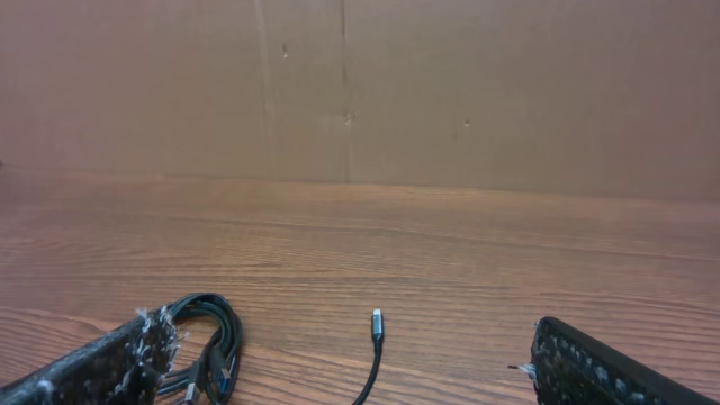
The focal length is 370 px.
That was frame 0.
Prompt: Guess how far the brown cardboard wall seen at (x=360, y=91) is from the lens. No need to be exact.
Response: 59 cm

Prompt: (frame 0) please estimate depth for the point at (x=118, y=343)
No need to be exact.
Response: 8 cm

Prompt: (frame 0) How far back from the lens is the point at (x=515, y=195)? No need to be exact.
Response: 58 cm

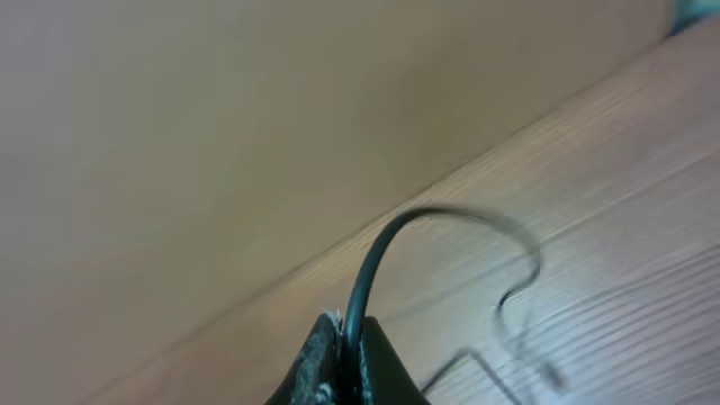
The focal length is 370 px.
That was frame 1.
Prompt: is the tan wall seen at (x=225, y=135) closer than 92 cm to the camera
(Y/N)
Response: Y

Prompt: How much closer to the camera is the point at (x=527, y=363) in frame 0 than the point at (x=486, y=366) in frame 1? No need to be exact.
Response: 16 cm

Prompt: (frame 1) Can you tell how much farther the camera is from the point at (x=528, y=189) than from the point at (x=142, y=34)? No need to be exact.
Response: 21 cm

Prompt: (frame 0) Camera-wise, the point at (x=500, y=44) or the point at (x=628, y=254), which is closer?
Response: the point at (x=628, y=254)

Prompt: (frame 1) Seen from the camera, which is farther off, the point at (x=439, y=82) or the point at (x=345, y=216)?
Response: the point at (x=345, y=216)

